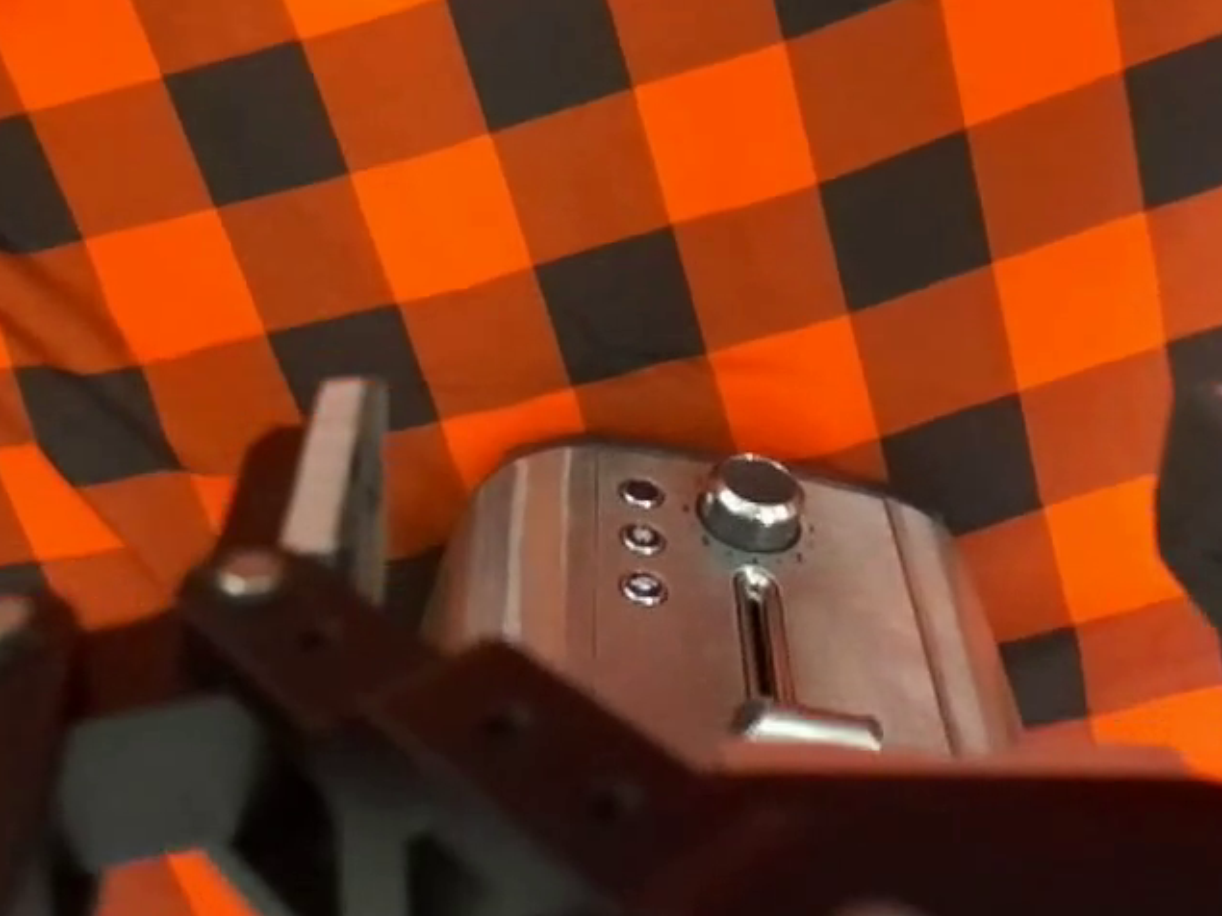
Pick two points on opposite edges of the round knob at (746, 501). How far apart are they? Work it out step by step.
Real span ≈ 2.5 cm
Opposite edges: (705, 488), (800, 519)
Span in pixels = √((800 - 705)² + (519 - 488)²) = 100 px
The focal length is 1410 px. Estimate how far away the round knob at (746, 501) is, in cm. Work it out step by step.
Distance from the camera = focal length × real span / span in pixels = 1410 × 2.5 / 100 = 35.2 cm
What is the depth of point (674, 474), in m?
0.388
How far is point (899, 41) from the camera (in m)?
0.363
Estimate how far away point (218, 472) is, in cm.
42.5
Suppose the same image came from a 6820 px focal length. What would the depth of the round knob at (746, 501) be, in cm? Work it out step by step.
Distance from the camera = focal length × real span / span in pixels = 6820 × 2.5 / 100 = 170.5 cm
